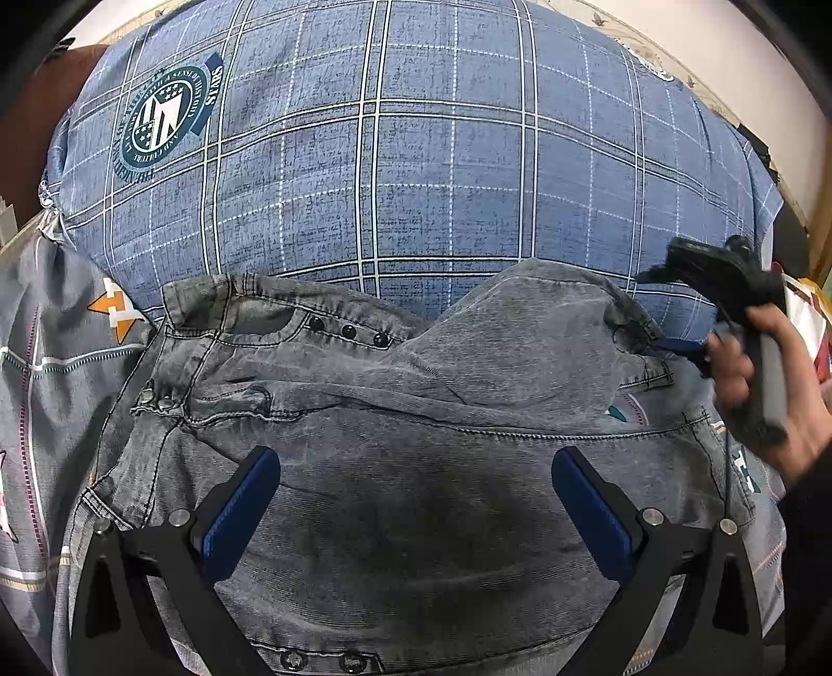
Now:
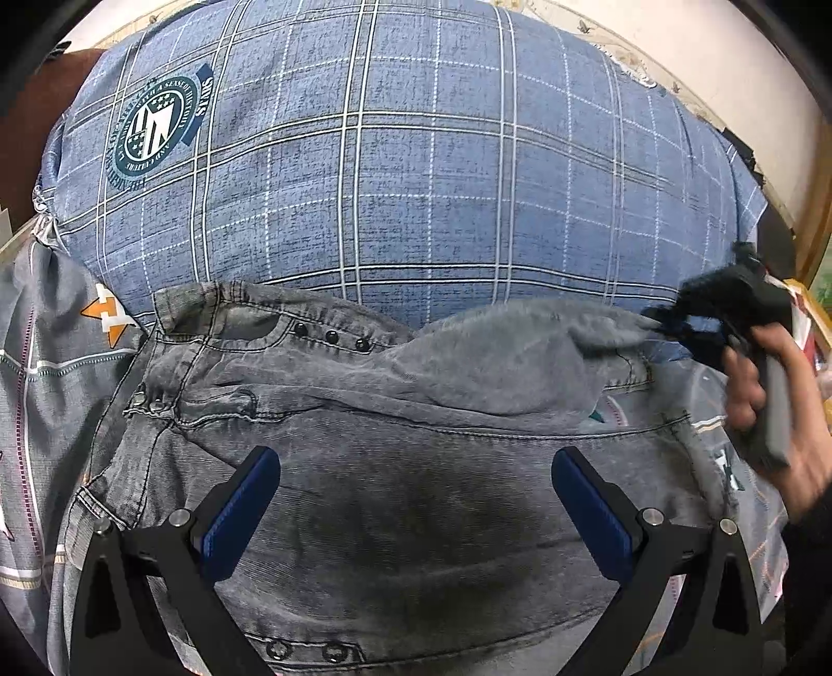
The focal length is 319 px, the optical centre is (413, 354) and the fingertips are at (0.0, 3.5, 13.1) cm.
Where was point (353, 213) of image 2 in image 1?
[371, 203]
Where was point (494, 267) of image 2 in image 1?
[517, 260]
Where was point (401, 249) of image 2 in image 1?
[421, 240]
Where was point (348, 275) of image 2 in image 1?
[366, 268]
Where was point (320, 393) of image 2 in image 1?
[337, 390]
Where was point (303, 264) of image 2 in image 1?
[319, 255]
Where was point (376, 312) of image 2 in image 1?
[395, 305]
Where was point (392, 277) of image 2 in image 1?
[412, 270]
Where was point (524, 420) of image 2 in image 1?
[547, 418]
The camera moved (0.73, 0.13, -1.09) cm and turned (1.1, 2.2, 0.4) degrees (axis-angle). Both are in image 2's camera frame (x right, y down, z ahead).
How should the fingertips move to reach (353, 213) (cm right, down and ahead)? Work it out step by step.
In image 1: (371, 203)
Lens distortion: small
Without the rotation = (371, 203) rotated by (-1.1, -2.2, -0.4) degrees = (358, 210)
Disparity in x = 358 - 353 = 5 px, too small to triangulate
Estimated depth ≈ 28.3 cm
Right of the camera ≈ -5.9 cm
Down from the camera ≈ -13.6 cm
Offset = (right, down, depth) - fingertips = (-5.9, -13.6, 28.3) - (0.0, 3.5, 13.1) = (-5.9, -17.1, 15.2) cm
Between the fingers? no
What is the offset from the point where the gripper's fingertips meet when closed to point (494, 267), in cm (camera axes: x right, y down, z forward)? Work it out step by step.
In image 1: (517, 260)
Lens distortion: small
Without the rotation = (517, 260) rotated by (-1.1, -2.2, -0.4) degrees = (502, 267)
Disparity in x = 502 - 494 = 8 px, too small to triangulate
Estimated depth ≈ 32.7 cm
Right of the camera ≈ 8.7 cm
Down from the camera ≈ -9.4 cm
Offset = (right, down, depth) - fingertips = (8.7, -9.4, 32.7) - (0.0, 3.5, 13.1) = (8.7, -12.9, 19.6) cm
Between the fingers? no
